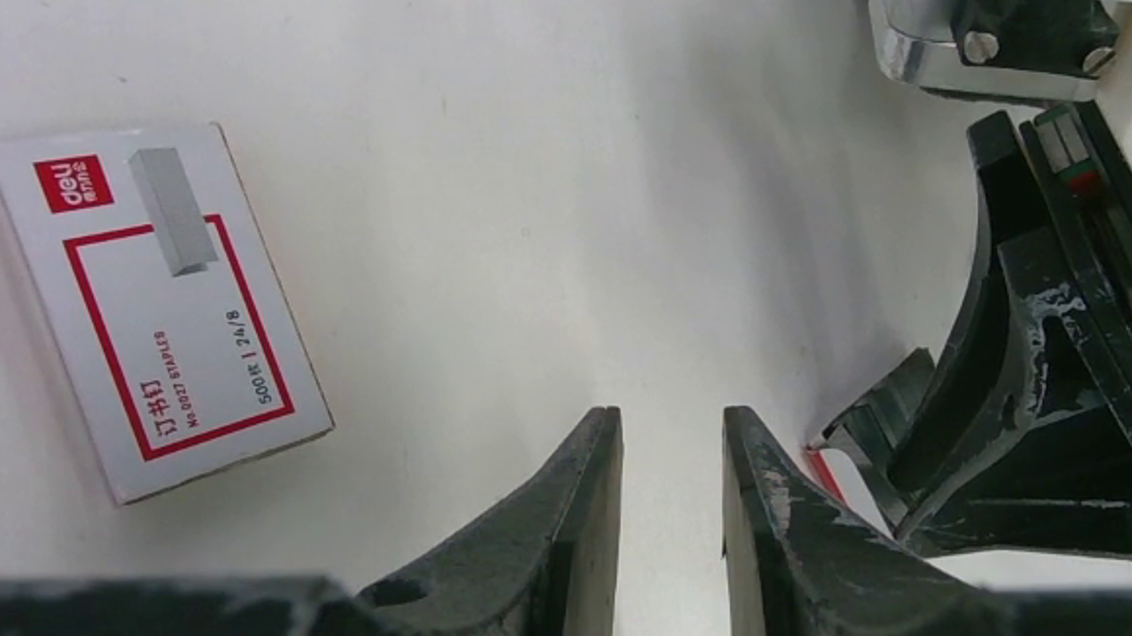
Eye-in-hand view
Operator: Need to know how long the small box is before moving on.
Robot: 6.7 cm
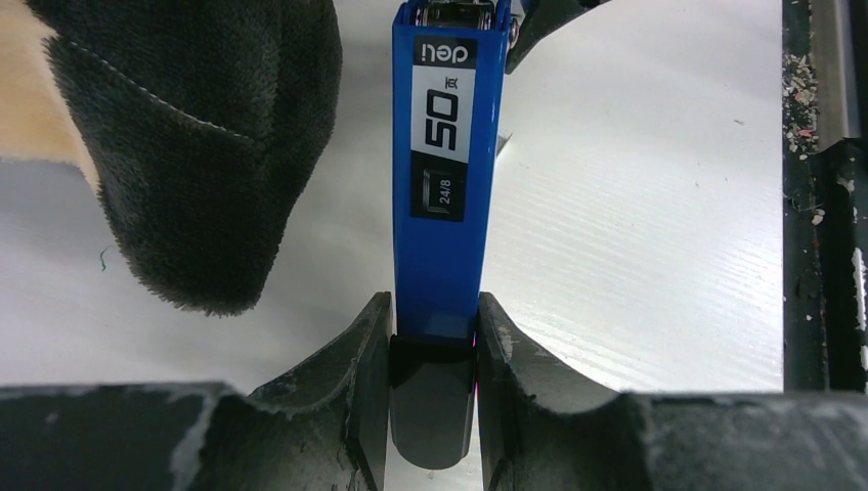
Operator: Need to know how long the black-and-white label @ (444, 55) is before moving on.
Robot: 4.3 cm
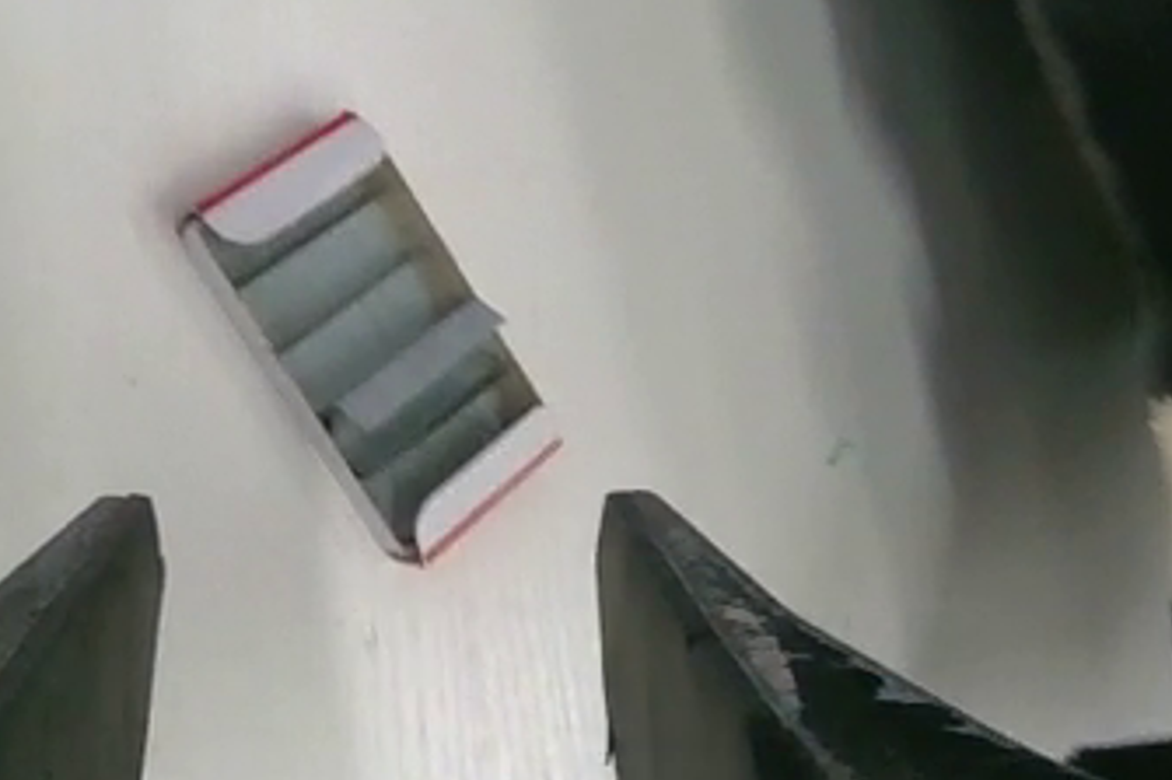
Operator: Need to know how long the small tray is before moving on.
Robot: 7.0 cm
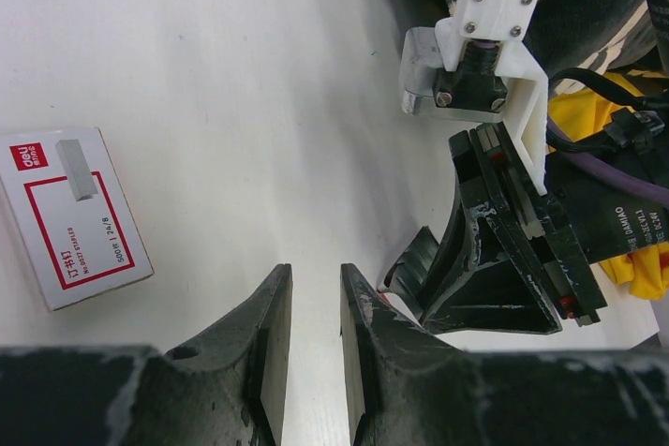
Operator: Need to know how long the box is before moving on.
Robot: 6.7 cm
